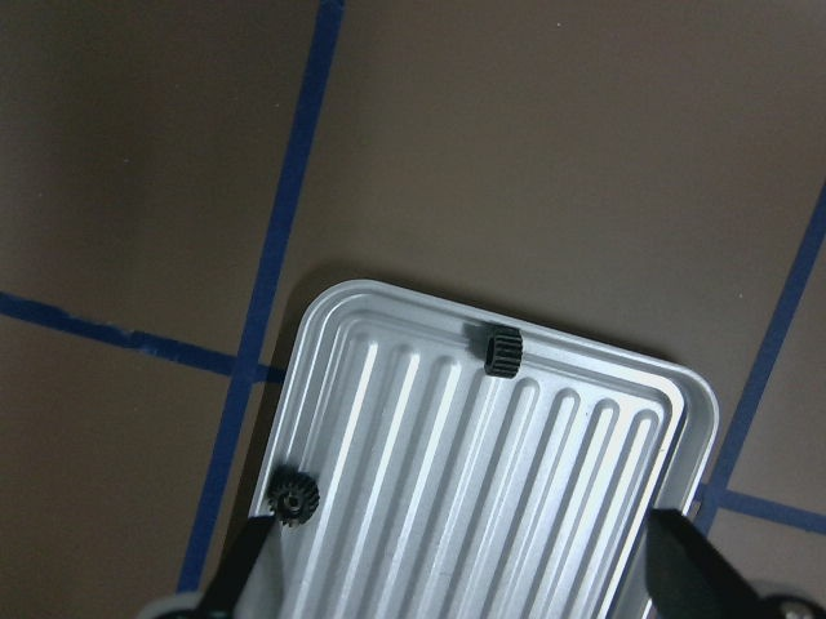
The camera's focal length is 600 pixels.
Q1. Would you need to slide right to line up with the ribbed metal tray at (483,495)?
[A] Yes
[B] No
A1. A

Q2. With 3.8in more along my pointing direction, would I still be short of the ribbed metal tray?
[A] No
[B] Yes
A2. B

